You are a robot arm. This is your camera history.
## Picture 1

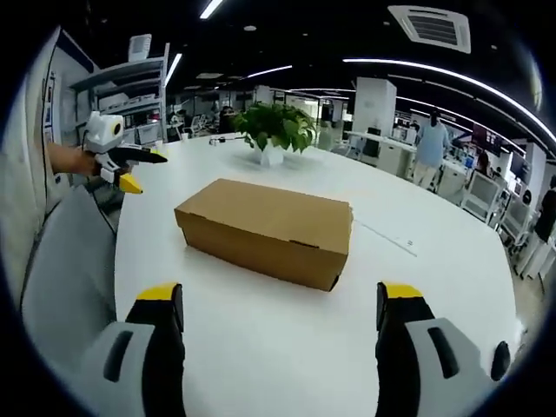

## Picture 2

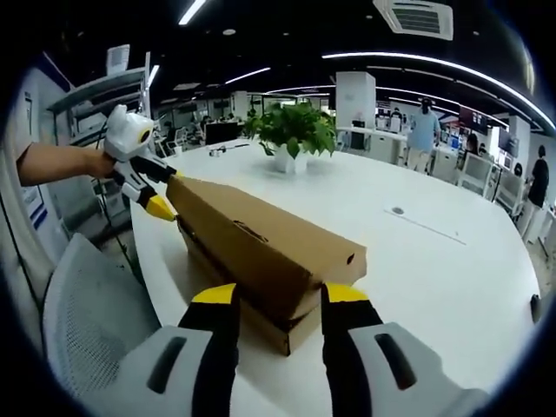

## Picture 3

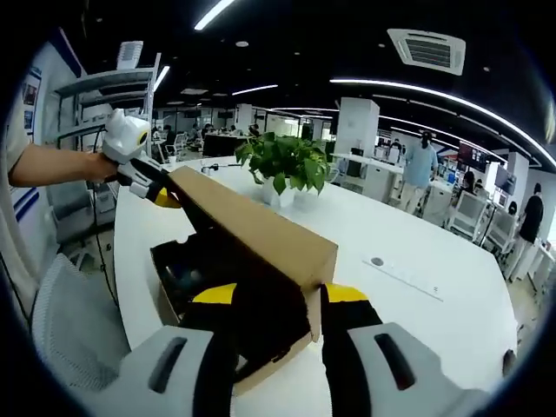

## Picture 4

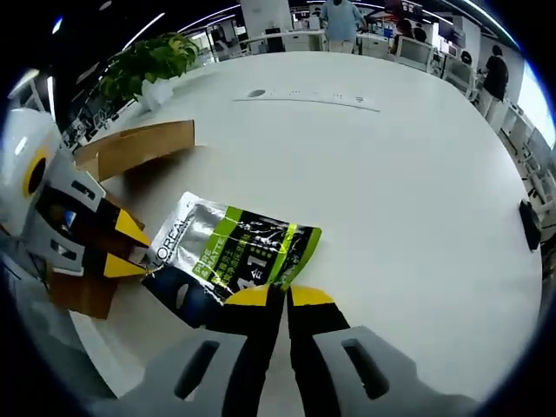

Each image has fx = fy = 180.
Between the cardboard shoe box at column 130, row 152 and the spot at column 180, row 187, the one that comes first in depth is the cardboard shoe box at column 130, row 152.
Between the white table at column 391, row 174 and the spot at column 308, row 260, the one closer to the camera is the spot at column 308, row 260.
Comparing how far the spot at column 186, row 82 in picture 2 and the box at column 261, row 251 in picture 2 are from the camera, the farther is the spot at column 186, row 82 in picture 2.
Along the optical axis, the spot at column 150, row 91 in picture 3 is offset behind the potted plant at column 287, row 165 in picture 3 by 77.6 cm.
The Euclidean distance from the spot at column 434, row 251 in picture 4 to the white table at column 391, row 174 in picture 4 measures 9.5 cm.
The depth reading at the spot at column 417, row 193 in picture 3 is 209.4 cm.
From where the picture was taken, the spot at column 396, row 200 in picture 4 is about 15.6 cm away.
